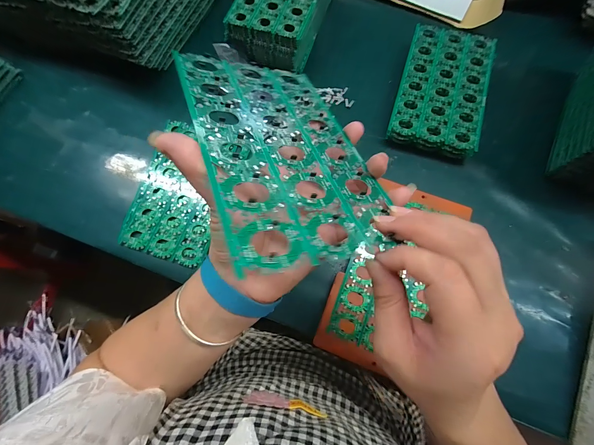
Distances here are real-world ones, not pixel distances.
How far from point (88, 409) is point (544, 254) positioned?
510 millimetres

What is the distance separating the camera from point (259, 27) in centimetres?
40.6

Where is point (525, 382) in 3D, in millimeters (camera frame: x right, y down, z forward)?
(266, 187, 319)

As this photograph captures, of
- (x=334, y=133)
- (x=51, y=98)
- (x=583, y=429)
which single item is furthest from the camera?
(x=51, y=98)

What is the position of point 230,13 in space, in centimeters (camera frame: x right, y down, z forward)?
(-10.1, -31.8, 41.7)

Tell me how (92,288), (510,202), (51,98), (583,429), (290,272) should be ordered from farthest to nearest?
1. (92,288)
2. (51,98)
3. (510,202)
4. (583,429)
5. (290,272)

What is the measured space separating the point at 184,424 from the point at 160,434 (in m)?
0.015

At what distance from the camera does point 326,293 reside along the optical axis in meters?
0.338

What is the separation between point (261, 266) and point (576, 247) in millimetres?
430

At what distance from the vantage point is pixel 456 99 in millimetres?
393

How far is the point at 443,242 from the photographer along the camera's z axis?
0.146m

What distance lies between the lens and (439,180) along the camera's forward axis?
0.403 m

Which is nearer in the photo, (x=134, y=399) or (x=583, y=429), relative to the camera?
(x=134, y=399)

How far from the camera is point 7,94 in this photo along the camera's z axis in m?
0.463

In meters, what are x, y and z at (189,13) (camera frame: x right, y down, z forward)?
(-0.188, -0.365, 0.476)

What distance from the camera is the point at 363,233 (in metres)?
0.162

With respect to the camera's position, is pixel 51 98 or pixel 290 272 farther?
pixel 51 98

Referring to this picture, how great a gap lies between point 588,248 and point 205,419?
18.39 inches

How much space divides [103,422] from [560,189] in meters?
0.567

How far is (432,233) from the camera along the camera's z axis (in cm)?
15.0

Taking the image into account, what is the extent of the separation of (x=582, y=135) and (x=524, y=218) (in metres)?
0.116

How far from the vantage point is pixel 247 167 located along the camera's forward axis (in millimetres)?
164
